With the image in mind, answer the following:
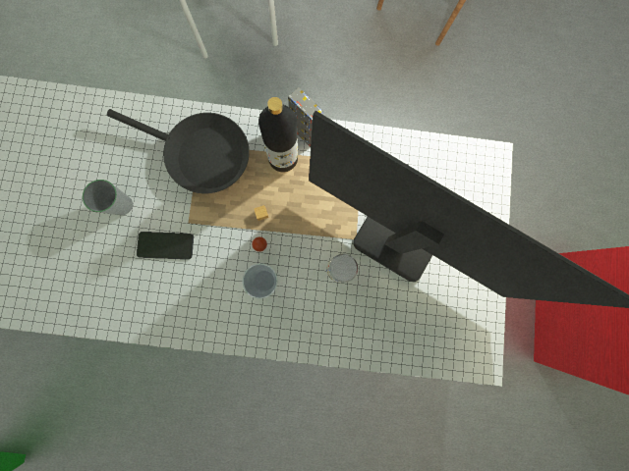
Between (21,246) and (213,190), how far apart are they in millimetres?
561

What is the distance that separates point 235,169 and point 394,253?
525 millimetres

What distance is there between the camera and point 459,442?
1.583 m

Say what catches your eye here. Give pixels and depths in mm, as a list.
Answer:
- cup (259, 281): 949 mm
- phone (165, 245): 948 mm
- box (303, 113): 849 mm
- monitor (436, 219): 655 mm

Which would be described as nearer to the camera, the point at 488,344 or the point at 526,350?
the point at 488,344

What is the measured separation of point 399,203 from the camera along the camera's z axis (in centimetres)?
69.0

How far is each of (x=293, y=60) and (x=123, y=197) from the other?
4.254 feet

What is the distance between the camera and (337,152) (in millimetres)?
628

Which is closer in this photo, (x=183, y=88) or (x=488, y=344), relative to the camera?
(x=488, y=344)

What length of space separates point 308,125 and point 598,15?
84.88 inches

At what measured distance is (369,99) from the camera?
70.52 inches

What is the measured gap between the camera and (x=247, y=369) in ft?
5.215

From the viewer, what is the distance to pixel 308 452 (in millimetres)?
1552

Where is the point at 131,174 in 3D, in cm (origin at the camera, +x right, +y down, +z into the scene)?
(-53.5, -17.9, 97.9)

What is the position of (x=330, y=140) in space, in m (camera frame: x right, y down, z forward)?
(0.029, -0.169, 0.598)

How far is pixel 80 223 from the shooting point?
3.134 ft

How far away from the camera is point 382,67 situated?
181.9 cm

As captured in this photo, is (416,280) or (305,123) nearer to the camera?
(305,123)
